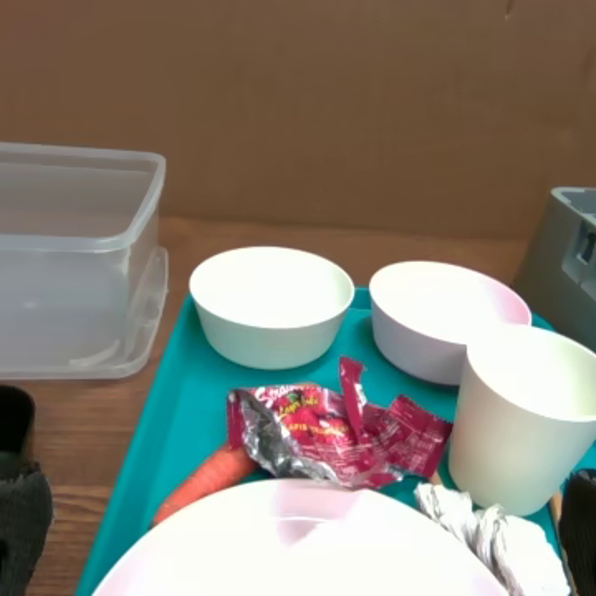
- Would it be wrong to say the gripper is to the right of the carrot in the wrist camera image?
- no
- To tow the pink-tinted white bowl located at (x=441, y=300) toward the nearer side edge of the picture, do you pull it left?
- no
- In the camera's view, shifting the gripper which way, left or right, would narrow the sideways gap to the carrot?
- left
